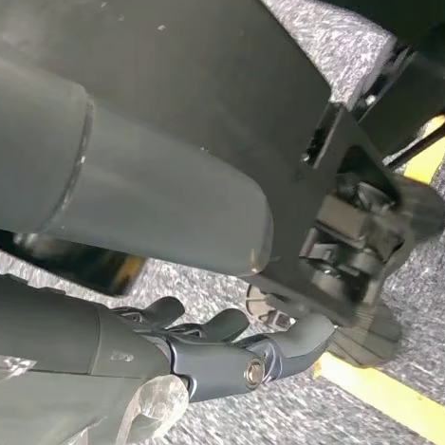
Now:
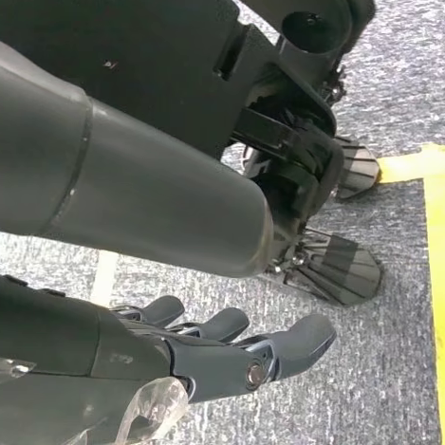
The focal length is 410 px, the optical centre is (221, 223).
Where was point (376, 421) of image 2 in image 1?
out of view
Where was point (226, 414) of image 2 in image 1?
out of view
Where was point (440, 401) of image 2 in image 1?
out of view
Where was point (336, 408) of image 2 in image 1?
out of view
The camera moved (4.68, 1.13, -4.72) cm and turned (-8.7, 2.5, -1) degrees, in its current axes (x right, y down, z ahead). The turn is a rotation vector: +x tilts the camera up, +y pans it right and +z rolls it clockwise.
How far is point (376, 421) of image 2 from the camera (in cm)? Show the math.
Match in image 1: out of view, so can't triangulate
Estimated depth ≈ 42.8 cm
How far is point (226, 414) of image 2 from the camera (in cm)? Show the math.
Match in image 1: out of view, so can't triangulate
Estimated depth ≈ 49.2 cm
